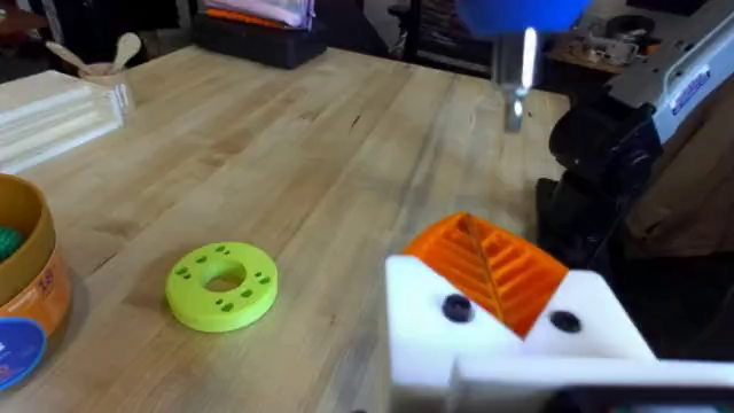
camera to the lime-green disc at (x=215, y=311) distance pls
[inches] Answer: Approximately 12.5 inches.
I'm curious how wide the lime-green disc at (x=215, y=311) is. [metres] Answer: Approximately 0.087 metres.
